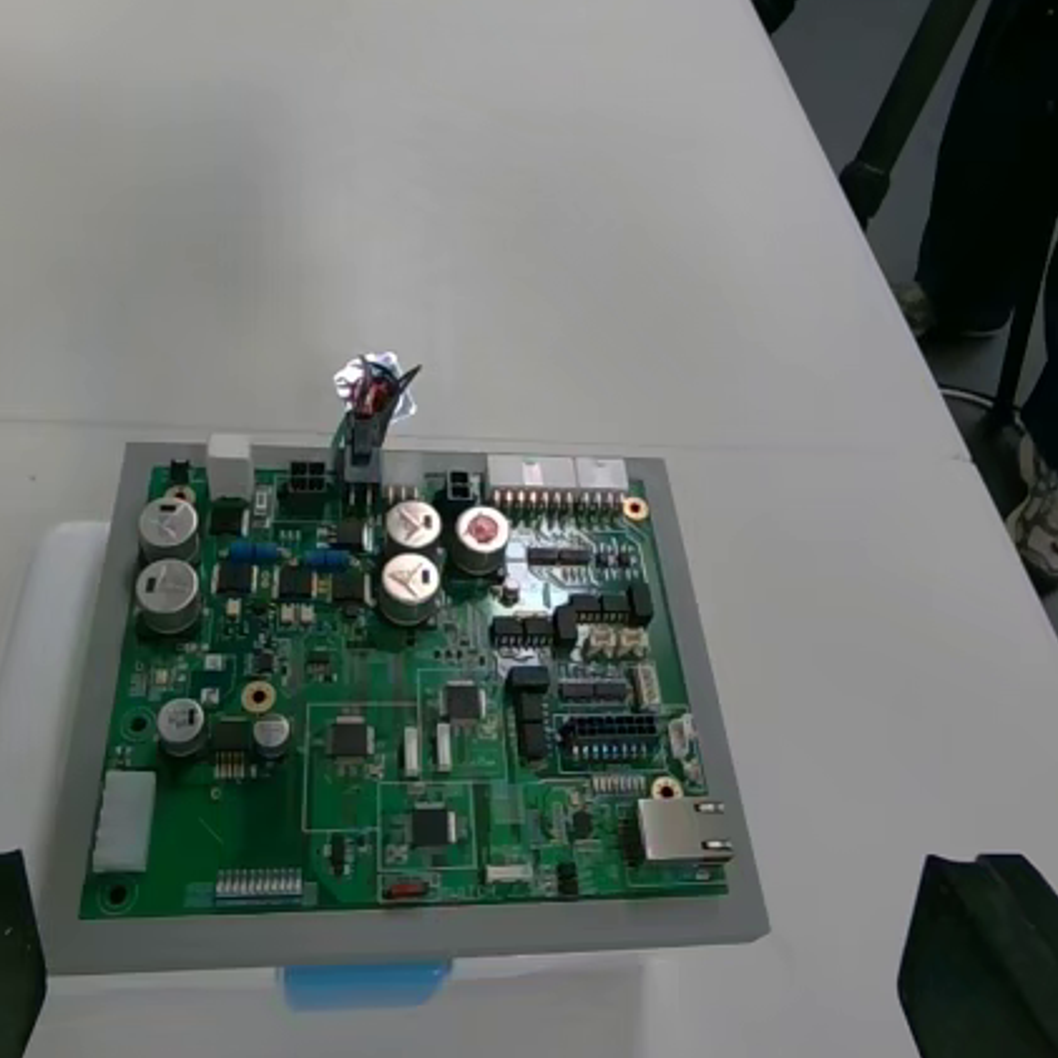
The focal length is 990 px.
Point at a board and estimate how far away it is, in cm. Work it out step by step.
Position in the image: (554, 717)
Opposite edges: (116, 692), (684, 685)
Apparent size = sqrt((684 - 116)^2 + (692 - 685)^2) = 568 px
True size ≈ 17.1 cm
Depth = focal length * true size / apparent size = 990 * 17.1 / 568 = 29.8 cm
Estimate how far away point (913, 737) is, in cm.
46.8
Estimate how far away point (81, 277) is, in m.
0.585
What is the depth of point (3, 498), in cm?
47.6
